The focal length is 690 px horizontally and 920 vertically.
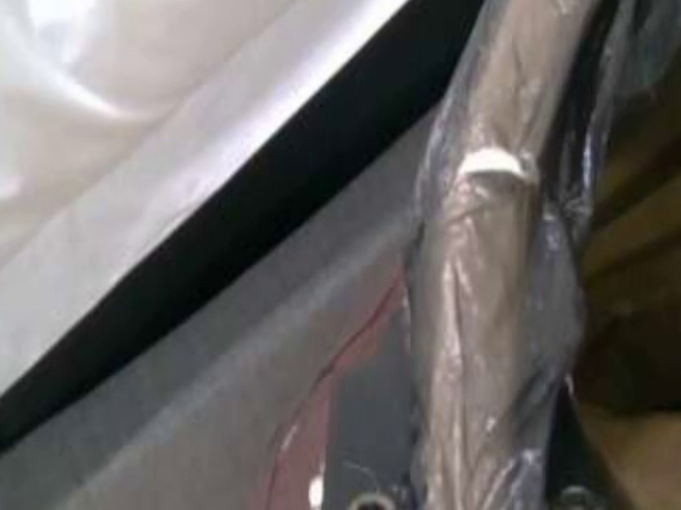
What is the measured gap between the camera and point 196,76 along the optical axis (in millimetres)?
325

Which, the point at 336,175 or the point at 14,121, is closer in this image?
the point at 14,121

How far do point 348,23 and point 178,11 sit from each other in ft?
0.287

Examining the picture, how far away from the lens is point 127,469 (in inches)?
16.79

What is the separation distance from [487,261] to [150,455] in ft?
1.211

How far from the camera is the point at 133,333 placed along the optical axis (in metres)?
0.432

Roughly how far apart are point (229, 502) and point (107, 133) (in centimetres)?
25.3

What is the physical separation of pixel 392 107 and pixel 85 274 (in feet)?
0.705

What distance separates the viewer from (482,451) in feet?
0.318

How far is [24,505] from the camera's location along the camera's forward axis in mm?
408

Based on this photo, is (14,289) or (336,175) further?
(336,175)

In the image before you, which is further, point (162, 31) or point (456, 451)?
point (162, 31)

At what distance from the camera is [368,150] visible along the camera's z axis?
474 millimetres

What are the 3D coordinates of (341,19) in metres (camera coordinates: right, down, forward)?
(0.001, -0.087, 0.350)

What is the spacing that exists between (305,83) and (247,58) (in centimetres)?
3.1

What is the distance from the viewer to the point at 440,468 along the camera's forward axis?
98 mm

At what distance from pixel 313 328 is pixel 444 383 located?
0.371 meters

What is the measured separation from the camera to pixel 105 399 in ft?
1.421

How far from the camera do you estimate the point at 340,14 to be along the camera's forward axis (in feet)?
1.144

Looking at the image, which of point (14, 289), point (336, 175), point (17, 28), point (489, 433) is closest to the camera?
point (489, 433)

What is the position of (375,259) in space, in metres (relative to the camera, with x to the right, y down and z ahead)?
(0.025, 0.003, 0.478)

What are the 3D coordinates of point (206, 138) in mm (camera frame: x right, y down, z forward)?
(-64, -42, 340)

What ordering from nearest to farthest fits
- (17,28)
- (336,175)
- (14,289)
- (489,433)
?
1. (489,433)
2. (17,28)
3. (14,289)
4. (336,175)
